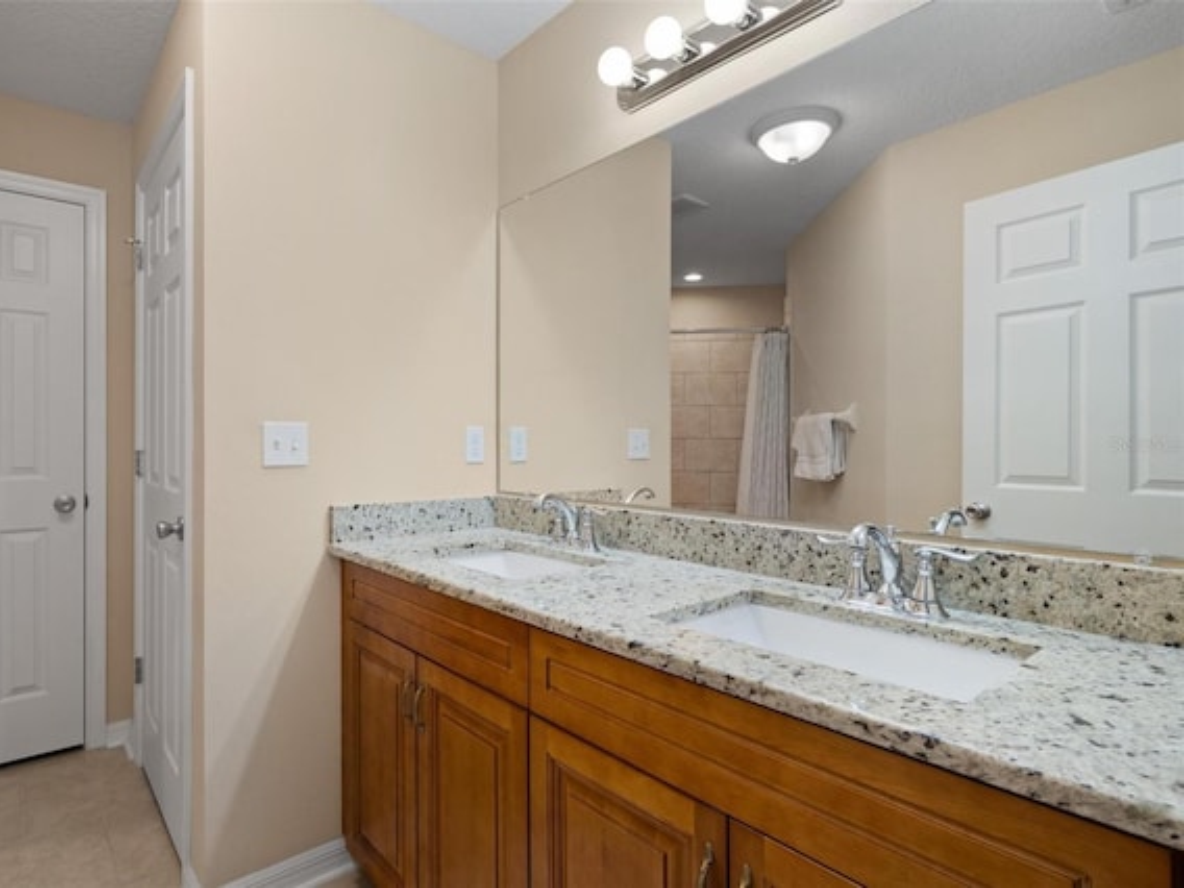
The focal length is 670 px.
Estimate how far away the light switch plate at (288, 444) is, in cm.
174.8
